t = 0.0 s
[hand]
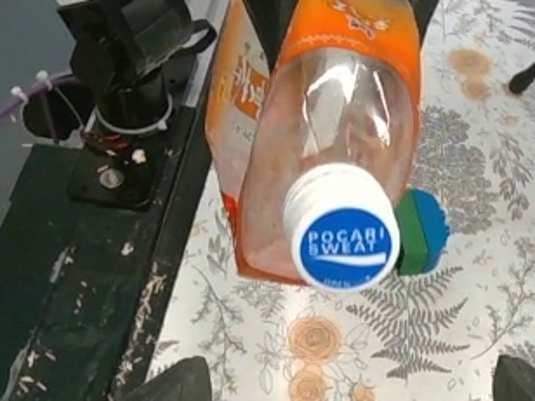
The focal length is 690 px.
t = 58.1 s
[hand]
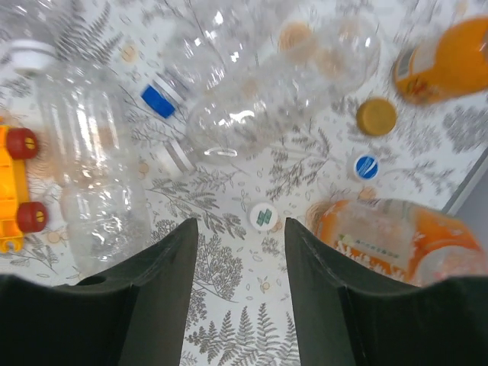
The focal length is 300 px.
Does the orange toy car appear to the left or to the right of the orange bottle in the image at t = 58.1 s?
left

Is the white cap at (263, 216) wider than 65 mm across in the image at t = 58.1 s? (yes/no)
No

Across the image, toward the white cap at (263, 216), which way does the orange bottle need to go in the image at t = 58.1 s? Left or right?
left

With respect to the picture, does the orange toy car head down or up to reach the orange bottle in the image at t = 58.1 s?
up

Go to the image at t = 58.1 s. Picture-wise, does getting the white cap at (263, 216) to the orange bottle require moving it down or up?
up

